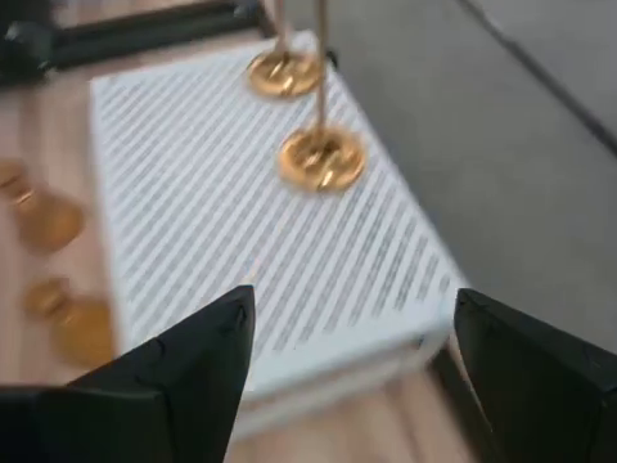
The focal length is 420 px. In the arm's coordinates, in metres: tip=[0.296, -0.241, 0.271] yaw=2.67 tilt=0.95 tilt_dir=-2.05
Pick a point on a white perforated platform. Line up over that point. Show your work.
White perforated platform: pixel (211, 226)
Going straight down, the gripper lands at: (323, 444)
Gap right in the image ≈ -0.084 m
Gap up in the image ≈ 0.122 m
Image right, in the arm's axes = (cos(yaw), sin(yaw)) = (cos(2.67), sin(2.67)) = (-0.891, 0.454)
Image up, in the arm's axes = (-sin(yaw), cos(yaw)) = (-0.454, -0.891)
Move = gap right × image right + gap up × image up = -0.084 × (-0.891, 0.454) + 0.122 × (-0.454, -0.891) = (0.019, -0.147) m
Goal = tip + move = (0.296, -0.241) + (0.019, -0.147) = (0.315, -0.388) m
Length of the move = √(0.019² + (-0.147)²) = 0.148 m
Lined up already (within 0.02 m)? 0.148 ≥ 0.02, so no
